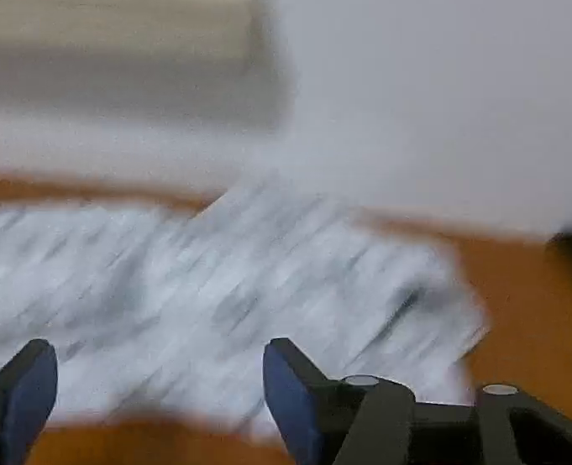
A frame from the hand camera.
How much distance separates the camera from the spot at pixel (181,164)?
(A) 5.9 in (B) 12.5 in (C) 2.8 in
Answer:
B
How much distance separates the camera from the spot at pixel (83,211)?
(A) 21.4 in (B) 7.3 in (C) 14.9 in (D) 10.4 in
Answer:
D
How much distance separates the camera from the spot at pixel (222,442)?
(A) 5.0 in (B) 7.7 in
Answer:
B
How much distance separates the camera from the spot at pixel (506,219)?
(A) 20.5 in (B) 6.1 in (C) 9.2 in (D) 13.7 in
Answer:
D
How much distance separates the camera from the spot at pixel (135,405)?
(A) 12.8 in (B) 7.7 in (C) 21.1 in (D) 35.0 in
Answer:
B
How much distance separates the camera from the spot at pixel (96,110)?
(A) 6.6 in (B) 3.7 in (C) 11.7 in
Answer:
C
